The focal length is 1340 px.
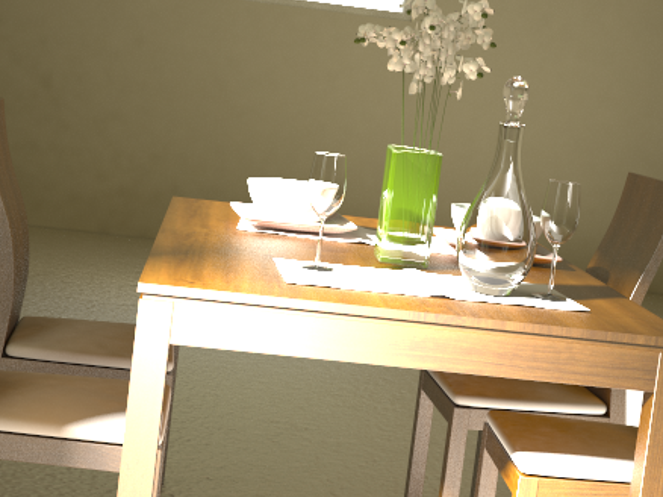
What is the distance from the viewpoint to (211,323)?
234 cm

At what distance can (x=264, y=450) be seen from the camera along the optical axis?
4187 millimetres

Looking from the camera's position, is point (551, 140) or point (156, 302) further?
point (551, 140)

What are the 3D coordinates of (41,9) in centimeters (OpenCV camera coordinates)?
(-176, -145, 812)

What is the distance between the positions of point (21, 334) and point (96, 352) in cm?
21

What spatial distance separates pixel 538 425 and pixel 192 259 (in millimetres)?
854

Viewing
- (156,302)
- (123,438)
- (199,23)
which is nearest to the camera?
(156,302)

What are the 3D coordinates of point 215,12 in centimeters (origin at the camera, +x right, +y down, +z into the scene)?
(-71, -145, 820)

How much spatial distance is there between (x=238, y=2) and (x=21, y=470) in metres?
4.95

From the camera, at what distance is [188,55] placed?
8.22 metres

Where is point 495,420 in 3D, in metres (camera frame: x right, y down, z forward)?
(0.36, 0.38, 2.98)

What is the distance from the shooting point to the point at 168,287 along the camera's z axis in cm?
232

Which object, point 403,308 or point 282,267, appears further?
point 282,267

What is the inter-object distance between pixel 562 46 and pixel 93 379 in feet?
19.9

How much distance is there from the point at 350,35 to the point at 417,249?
5542mm

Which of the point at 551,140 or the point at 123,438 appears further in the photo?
the point at 551,140

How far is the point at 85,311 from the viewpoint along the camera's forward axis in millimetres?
5959

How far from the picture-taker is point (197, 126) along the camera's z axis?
27.2 ft

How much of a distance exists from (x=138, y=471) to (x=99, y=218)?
240 inches

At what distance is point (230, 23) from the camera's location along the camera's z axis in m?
8.21

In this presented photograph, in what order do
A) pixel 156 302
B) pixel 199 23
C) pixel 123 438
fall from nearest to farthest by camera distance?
pixel 156 302 < pixel 123 438 < pixel 199 23

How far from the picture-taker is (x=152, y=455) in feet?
7.77

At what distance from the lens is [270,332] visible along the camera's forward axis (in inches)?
92.7
